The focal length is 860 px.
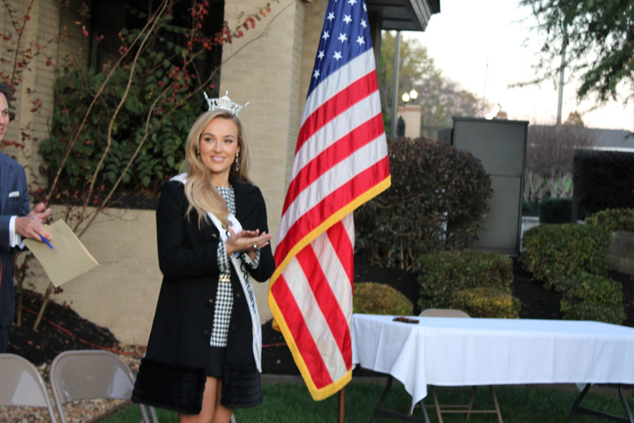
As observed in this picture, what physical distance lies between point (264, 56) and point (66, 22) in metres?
2.65

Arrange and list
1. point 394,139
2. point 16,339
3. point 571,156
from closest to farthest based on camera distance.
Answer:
point 16,339, point 394,139, point 571,156

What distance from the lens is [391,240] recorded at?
11.5m

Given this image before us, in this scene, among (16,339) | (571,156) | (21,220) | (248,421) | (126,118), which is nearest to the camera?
(21,220)

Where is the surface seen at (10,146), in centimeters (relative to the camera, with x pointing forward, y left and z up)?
(934, 334, 70)

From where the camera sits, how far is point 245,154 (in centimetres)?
412

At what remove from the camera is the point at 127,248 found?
381 inches

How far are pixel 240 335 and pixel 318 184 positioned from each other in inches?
51.5

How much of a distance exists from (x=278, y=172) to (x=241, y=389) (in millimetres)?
6005

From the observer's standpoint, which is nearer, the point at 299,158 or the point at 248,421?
the point at 299,158

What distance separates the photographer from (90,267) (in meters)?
4.30

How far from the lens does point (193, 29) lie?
9.44 meters

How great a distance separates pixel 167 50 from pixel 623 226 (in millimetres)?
7424

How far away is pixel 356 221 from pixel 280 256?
6773 mm

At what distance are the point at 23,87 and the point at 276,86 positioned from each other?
2823 mm

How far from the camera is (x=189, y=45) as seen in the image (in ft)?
31.0

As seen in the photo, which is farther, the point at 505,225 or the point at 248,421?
the point at 505,225

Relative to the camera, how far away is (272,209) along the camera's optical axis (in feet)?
31.6

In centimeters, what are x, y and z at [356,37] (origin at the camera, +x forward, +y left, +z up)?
(494, -23, 99)

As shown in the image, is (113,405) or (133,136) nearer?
(113,405)

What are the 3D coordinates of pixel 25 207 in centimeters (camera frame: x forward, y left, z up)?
(479, 163, 2)

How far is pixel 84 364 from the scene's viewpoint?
4748mm

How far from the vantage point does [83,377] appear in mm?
4709
